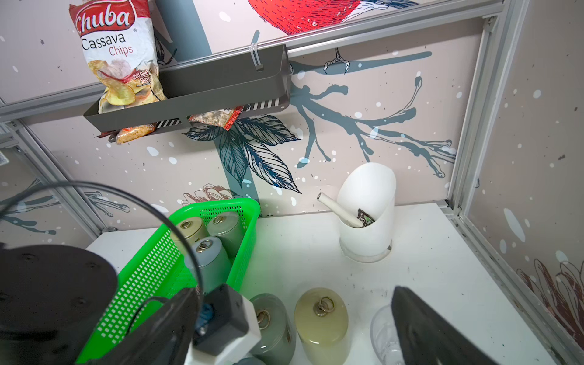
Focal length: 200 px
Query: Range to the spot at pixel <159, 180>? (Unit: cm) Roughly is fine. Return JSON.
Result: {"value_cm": 67}
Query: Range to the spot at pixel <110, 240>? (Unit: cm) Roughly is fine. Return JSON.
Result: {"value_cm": 70}
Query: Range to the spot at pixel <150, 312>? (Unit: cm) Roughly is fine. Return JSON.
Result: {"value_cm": 45}
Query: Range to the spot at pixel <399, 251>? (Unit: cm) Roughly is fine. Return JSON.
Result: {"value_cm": 46}
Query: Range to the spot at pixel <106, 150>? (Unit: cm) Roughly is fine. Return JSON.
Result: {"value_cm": 63}
